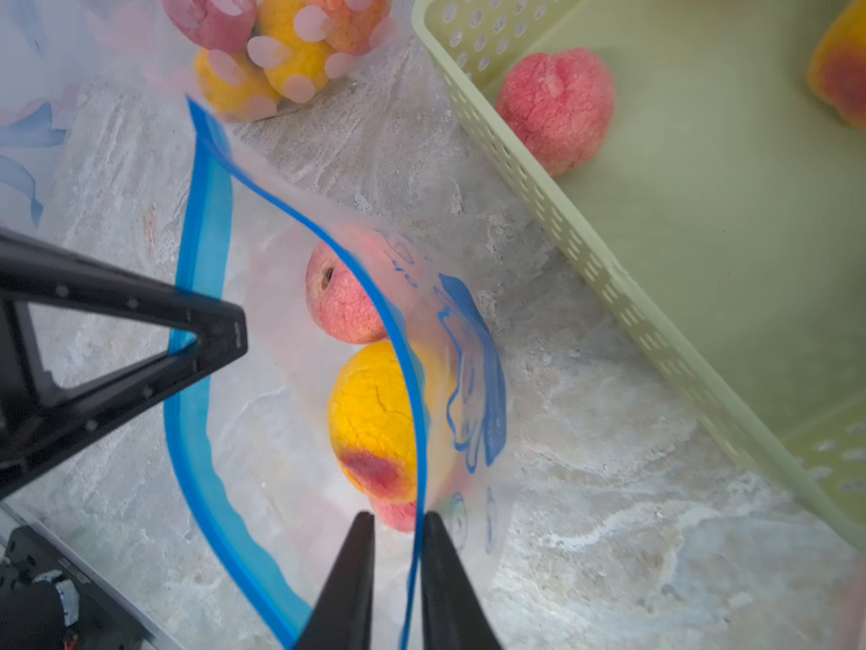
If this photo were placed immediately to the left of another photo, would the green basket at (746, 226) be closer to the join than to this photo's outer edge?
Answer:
Yes.
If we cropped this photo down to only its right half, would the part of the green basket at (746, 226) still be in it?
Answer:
Yes.
